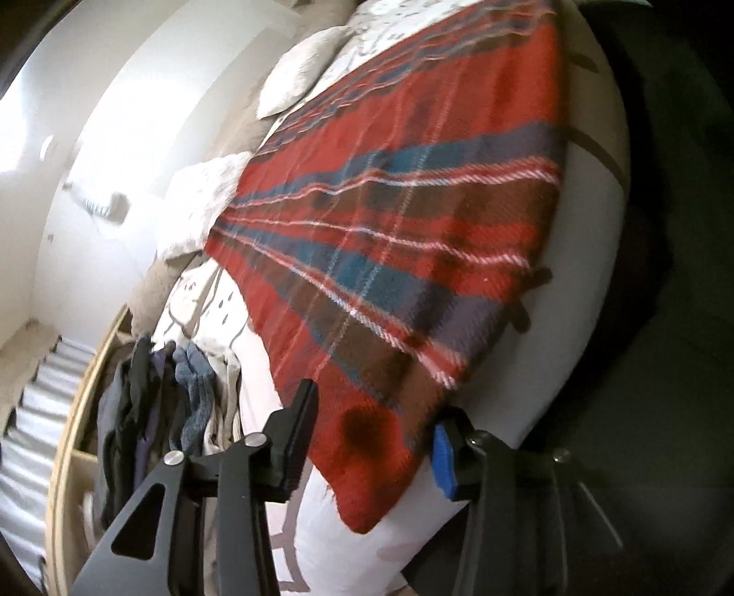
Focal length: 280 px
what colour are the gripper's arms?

mostly black

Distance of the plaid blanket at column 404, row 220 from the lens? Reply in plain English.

Around 15.1 cm.

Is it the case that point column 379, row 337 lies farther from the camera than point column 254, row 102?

no

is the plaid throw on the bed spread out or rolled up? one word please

spread

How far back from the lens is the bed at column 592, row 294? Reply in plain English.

Its depth is about 9.0 cm.

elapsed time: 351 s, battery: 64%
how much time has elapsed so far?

351 seconds have elapsed.

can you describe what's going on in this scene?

a black gripper is at the corner of a tartan throw spread across a bed with pillows at the far end. next to the bed there's a wooden-edged unit with a row of dark and light clothes in it. the walls are pale and bright light is coming in from the left.

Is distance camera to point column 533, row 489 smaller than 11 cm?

yes

